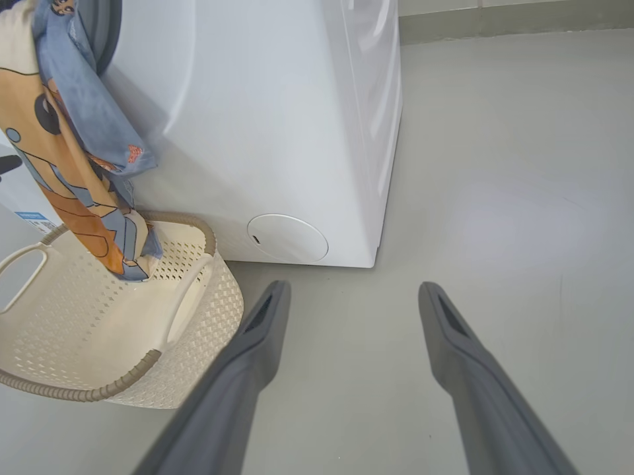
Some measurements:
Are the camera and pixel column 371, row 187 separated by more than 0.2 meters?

yes

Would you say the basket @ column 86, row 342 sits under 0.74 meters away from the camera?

yes

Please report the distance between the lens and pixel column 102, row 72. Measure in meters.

0.304 meters

